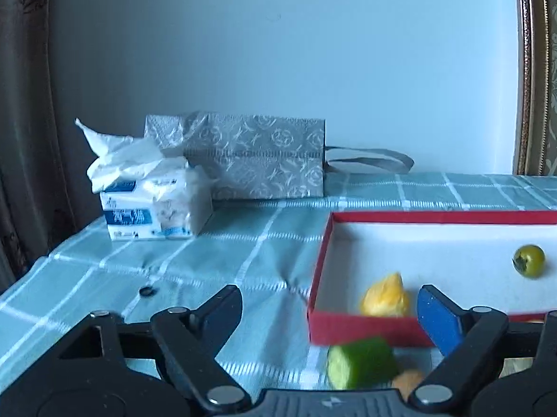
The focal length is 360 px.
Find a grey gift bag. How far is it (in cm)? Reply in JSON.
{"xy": [251, 156], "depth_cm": 52.6}
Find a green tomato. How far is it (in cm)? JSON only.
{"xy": [530, 257], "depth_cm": 30.7}
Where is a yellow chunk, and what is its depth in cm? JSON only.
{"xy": [385, 297], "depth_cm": 26.4}
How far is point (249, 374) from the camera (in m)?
0.224
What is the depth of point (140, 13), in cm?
72.2
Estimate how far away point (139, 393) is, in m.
0.055
